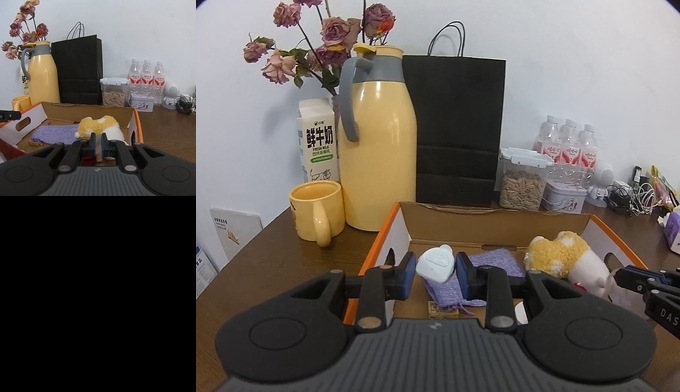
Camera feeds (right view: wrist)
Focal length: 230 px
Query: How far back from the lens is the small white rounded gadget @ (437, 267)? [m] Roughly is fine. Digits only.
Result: 0.14
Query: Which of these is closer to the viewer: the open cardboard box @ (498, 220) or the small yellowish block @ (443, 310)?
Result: small yellowish block
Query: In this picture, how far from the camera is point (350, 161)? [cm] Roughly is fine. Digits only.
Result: 34
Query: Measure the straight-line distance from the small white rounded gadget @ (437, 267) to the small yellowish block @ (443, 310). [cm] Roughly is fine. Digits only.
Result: 11
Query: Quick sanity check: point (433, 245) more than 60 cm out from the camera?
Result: Nope.
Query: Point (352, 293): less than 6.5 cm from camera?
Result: Nope.
